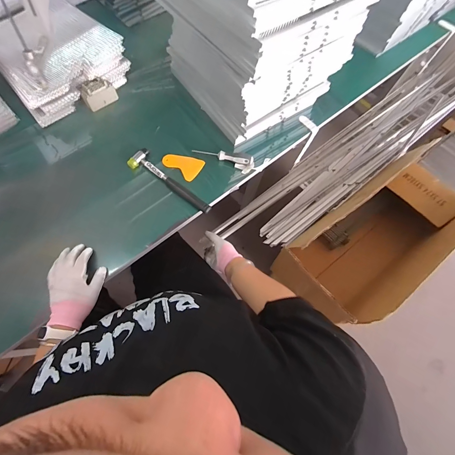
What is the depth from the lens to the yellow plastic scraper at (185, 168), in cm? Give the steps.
Edge pixels: (166, 154), (197, 176)
Actual size across the line of sight ≈ 9.7 cm
Size in pixels = √((197 − 166)² + (176 − 154)²) = 38 px
Focal length ≈ 260 px
Distance = focal length × actual size ÷ size in pixels = 260 × 9.7 ÷ 38 = 66.4 cm
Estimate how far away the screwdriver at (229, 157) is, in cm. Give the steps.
Edge pixels: (191, 150), (253, 161)
Actual size across the line of sight ≈ 16.1 cm
Size in pixels = √((253 − 191)² + (161 − 150)²) = 63 px
Distance = focal length × actual size ÷ size in pixels = 260 × 16.1 ÷ 63 = 66.4 cm
